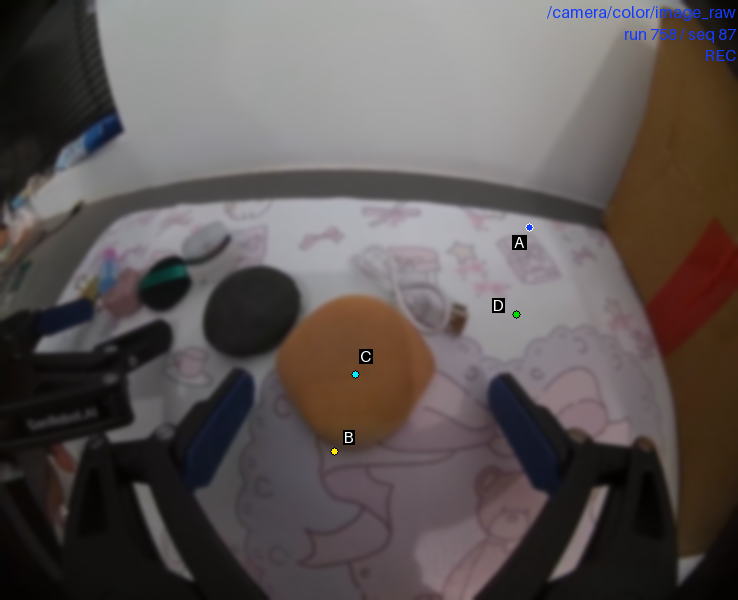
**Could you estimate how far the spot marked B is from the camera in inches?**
4.1in

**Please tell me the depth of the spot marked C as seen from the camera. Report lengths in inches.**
4.3in

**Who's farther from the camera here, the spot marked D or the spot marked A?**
The spot marked A

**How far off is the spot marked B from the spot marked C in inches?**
1.4in

